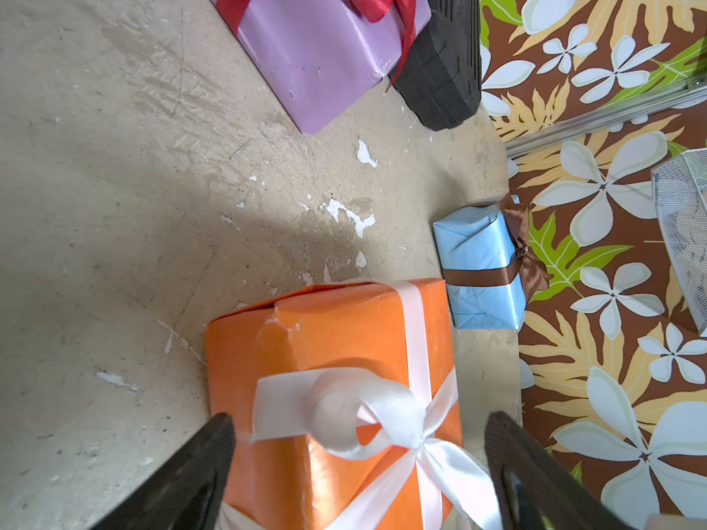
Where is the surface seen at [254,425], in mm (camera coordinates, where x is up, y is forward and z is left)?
(-57, 114, 37)

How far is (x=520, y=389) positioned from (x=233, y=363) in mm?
733

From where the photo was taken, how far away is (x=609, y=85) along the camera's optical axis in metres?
0.606

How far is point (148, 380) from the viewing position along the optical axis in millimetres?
141

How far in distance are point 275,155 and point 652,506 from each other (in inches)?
31.06

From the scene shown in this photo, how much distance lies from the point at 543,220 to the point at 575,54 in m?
0.328

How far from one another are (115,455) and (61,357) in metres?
0.044

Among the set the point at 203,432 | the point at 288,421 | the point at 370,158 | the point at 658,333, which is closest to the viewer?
the point at 203,432

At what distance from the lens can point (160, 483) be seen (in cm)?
6.8

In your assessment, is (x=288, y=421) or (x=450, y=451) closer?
(x=288, y=421)

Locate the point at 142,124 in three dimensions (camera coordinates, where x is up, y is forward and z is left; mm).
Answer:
(65, 150, 103)

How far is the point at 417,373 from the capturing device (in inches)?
6.31

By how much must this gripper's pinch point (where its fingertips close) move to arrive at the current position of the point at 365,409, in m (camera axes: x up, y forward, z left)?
(-0.001, 0.016, -0.001)

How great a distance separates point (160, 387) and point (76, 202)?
0.084 m

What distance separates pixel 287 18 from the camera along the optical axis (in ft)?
0.552

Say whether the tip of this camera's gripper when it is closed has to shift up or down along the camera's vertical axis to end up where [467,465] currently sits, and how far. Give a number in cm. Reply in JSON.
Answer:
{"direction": "down", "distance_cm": 4.7}

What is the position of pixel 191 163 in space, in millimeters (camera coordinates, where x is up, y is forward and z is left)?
(52, 165, 88)

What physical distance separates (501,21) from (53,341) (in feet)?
2.278

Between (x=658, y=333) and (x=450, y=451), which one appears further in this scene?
(x=658, y=333)

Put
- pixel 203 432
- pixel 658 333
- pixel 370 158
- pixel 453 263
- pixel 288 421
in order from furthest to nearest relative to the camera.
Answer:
pixel 658 333, pixel 453 263, pixel 370 158, pixel 288 421, pixel 203 432

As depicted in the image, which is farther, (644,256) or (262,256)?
(644,256)

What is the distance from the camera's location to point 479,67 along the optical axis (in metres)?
0.383

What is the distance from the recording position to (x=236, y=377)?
0.417 ft

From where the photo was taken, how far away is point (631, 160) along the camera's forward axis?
2.065 feet

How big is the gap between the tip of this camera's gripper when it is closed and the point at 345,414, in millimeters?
11

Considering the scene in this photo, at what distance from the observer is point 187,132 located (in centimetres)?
16.5

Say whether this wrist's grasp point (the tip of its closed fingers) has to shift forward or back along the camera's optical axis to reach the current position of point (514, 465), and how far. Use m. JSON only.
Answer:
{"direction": "back", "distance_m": 0.017}
